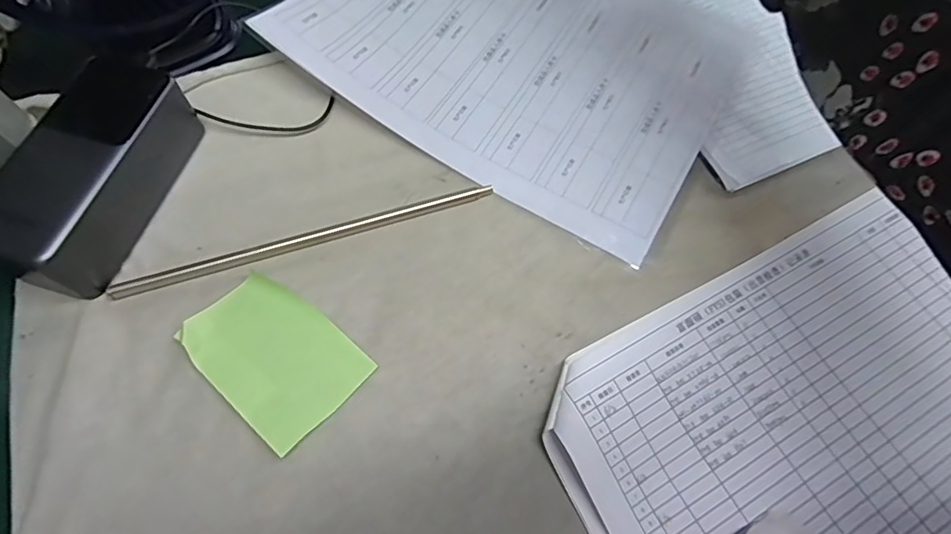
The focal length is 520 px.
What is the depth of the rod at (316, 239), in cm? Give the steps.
Opposite edges: (106, 293), (492, 190)
Actual size ~ 23.8 cm
Size in the image = sqrt((492 - 106)**2 + (293 - 190)**2) = 400 px
Distance from the camera = focal length * actual size / size in the image = 520 * 23.8 / 400 = 30.9 cm
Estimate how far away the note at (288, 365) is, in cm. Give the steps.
Opposite edges: (221, 297), (330, 415)
Actual size ~ 8.6 cm
Size in the image = sqrt((330 - 221)**2 + (415 - 297)**2) = 161 px
Distance from the camera = focal length * actual size / size in the image = 520 * 8.6 / 161 = 27.8 cm
